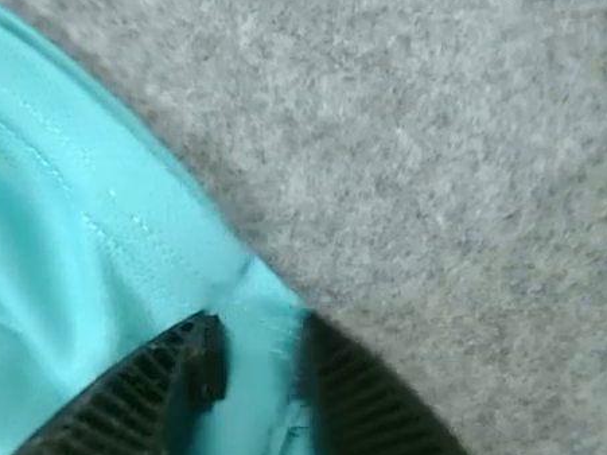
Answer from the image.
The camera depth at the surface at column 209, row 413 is 12 cm.
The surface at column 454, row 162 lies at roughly 13 cm from the camera.
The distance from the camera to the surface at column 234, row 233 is 12 cm.
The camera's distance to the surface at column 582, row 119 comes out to 13 cm.
